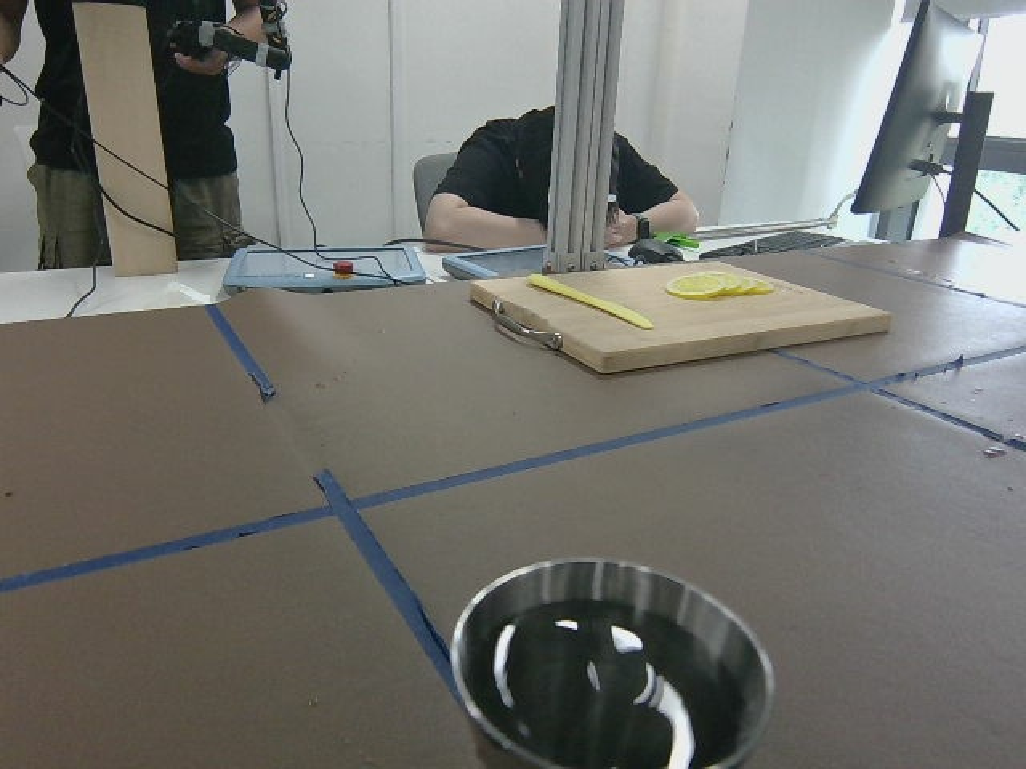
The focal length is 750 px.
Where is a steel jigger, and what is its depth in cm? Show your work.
Pixel: (611, 675)
Opposite edges: (451, 664), (770, 664)
Apparent size = 770 - 451 = 319 px
Actual size ≈ 11.4 cm
Depth = focal length × actual size / apparent size = 750 × 11.4 / 319 = 26.8 cm
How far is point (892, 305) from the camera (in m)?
0.80
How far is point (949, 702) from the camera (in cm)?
26.5
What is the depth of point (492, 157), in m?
1.52
